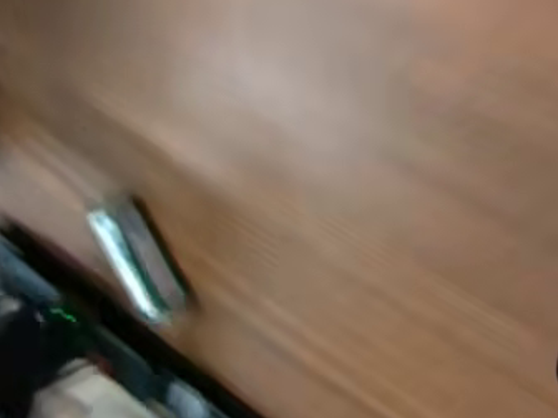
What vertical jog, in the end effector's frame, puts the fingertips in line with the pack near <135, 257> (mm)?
down by 172mm
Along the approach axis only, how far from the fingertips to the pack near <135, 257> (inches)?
roughly 9.9in
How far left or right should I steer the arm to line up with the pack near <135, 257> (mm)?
left by 124mm
